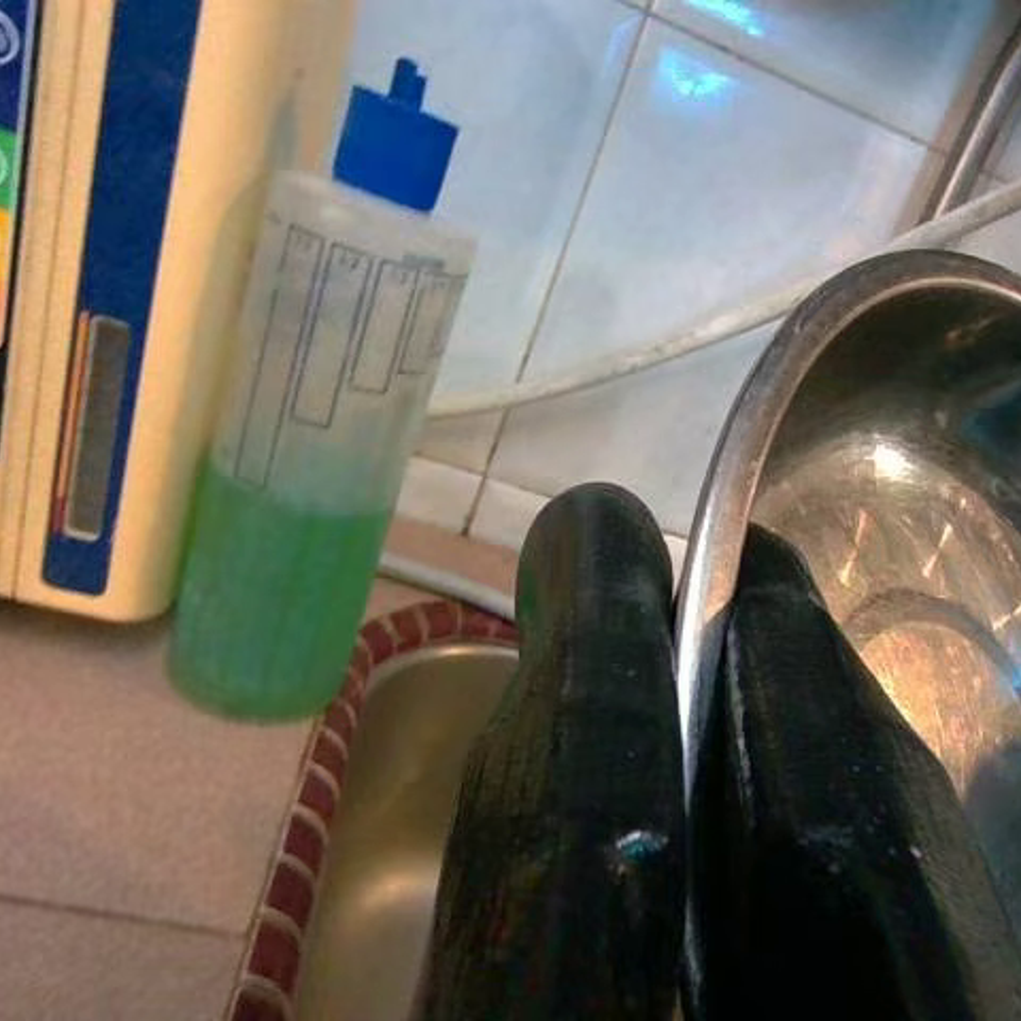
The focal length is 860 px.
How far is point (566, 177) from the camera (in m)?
0.403
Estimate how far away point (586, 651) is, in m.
0.069
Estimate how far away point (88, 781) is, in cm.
23.9
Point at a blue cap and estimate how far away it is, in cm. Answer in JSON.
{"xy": [394, 149], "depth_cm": 23.3}
